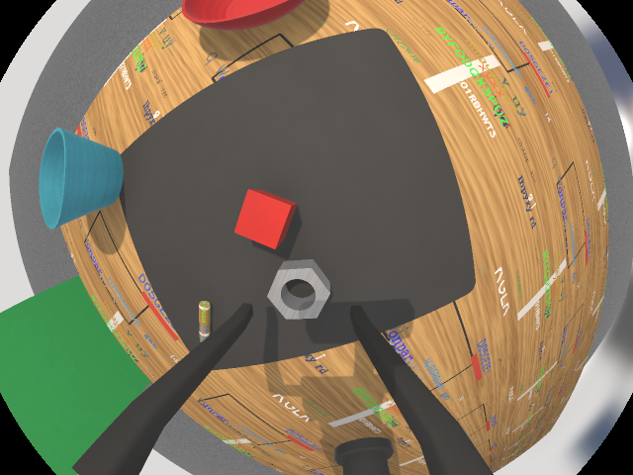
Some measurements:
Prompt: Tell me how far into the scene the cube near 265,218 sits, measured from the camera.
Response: 0.129 m.

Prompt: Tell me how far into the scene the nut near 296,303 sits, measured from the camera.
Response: 0.158 m.

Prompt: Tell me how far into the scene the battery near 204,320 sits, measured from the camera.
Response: 0.167 m.

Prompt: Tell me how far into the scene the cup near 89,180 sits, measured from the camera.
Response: 0.108 m.

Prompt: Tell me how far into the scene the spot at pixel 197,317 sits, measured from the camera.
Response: 0.178 m.

